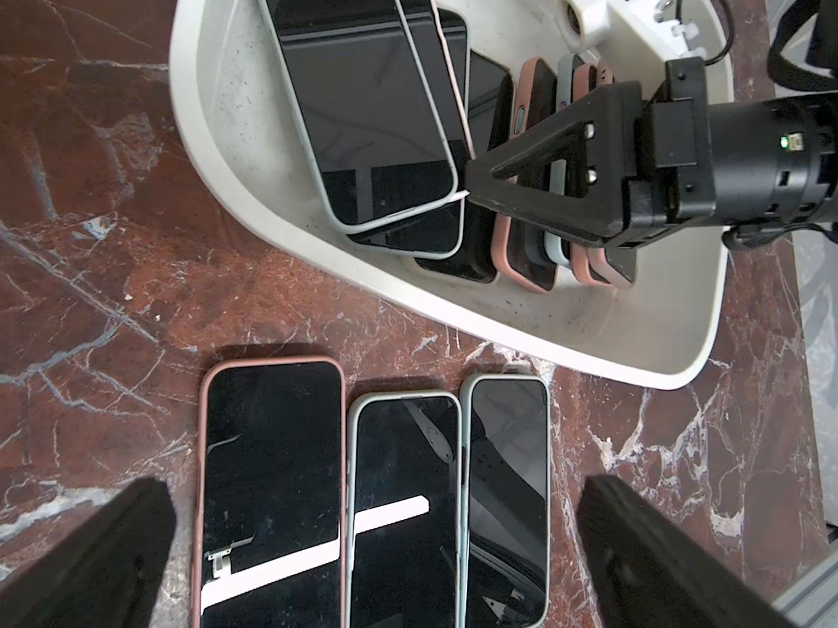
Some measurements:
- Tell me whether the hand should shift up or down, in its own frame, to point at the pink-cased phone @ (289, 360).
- Down.
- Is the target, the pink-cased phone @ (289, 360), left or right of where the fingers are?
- Left.
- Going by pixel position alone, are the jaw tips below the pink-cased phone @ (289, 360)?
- Yes.
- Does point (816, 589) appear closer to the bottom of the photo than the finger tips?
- Yes.
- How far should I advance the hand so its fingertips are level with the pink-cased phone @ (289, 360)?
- 0.114m.
